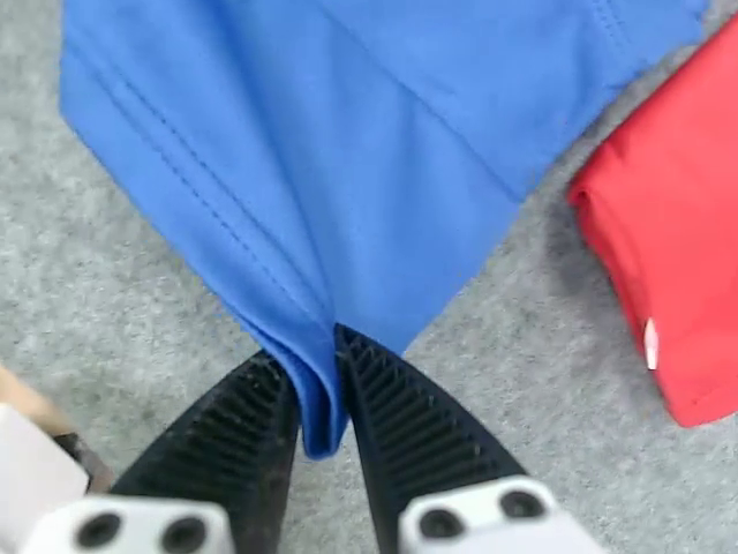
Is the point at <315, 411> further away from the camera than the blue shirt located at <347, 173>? no
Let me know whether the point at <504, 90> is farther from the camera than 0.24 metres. no
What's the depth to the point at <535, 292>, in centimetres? 22 centimetres.
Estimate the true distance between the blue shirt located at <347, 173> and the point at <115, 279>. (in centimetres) Best guess: 9 centimetres.
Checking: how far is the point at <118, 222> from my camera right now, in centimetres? The camera is 18 centimetres from the point at <118, 222>.
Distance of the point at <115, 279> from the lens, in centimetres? It's about 18 centimetres away.
